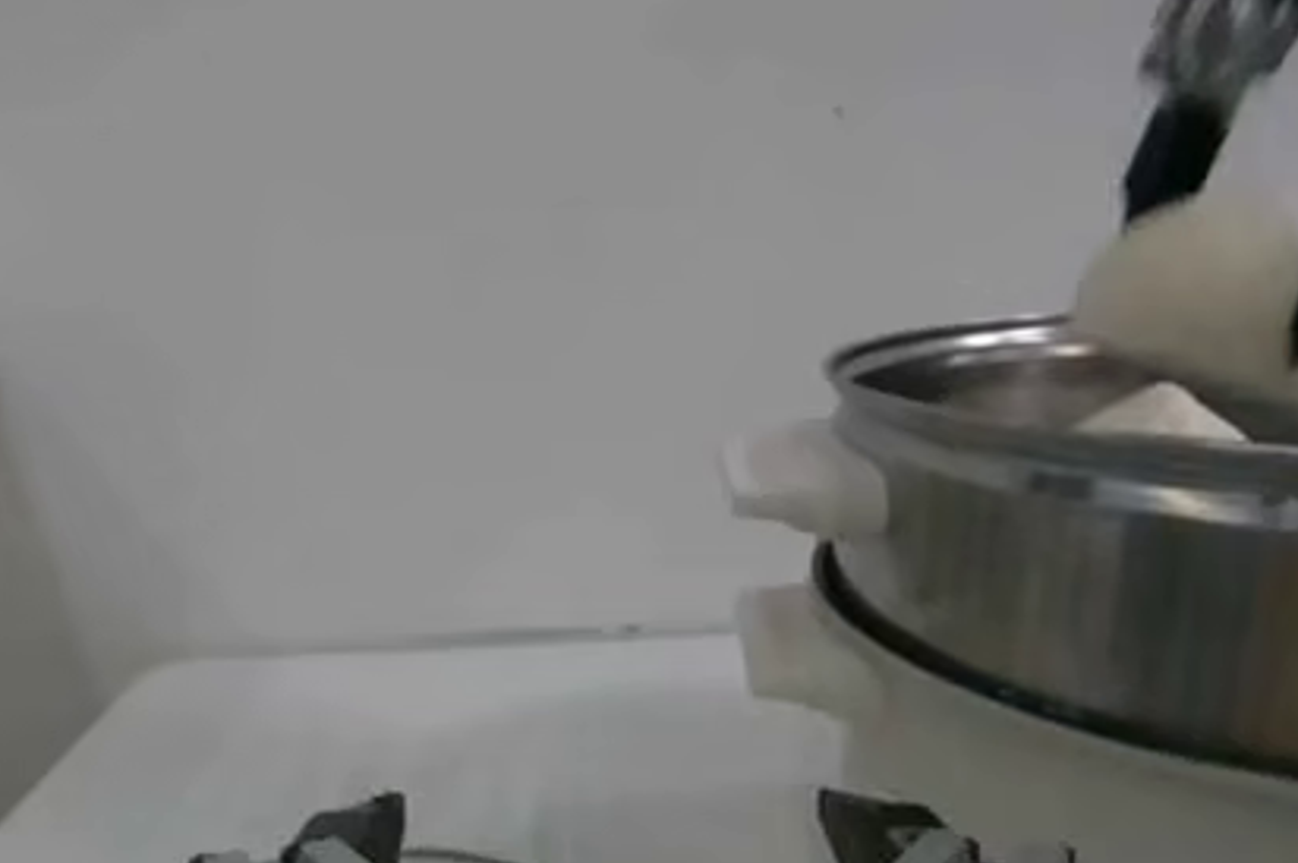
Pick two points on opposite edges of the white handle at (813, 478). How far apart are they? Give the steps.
Real size ≈ 4.9 cm
Opposite edges: (723, 478), (883, 478)
Size in the image = 883 - 723 = 160 px
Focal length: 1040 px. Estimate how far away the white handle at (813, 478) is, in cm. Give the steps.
Distance from the camera = focal length · real size / size in the image = 1040 · 4.9 / 160 = 31.9 cm
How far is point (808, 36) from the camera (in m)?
0.60
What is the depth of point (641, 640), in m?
0.71
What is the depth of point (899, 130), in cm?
61.8
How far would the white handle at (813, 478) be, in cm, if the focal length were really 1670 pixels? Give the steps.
Distance from the camera = focal length · real size / size in the image = 1670 · 4.9 / 160 = 51.1 cm
